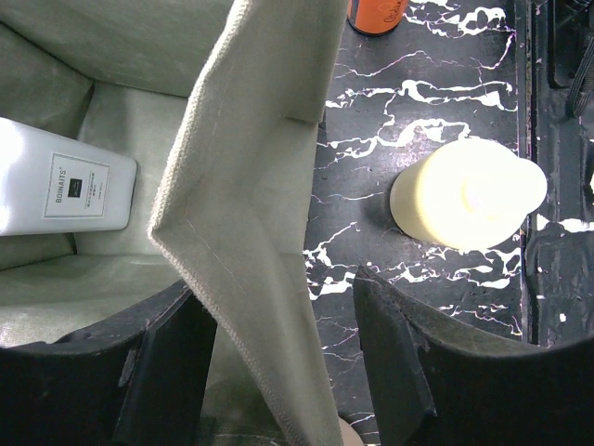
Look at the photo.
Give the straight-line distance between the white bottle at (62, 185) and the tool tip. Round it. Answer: around 0.21m
